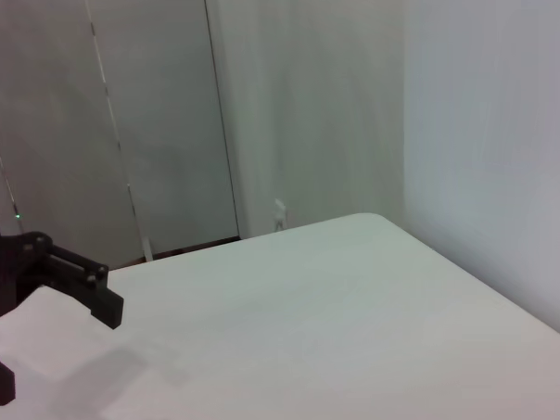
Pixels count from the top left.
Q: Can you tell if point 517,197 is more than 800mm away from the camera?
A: no
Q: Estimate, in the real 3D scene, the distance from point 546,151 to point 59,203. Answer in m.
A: 1.341
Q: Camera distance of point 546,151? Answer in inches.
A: 19.0
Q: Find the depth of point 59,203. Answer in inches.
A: 60.6
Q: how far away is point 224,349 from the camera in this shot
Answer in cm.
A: 51.3
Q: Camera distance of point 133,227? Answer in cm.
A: 160.6
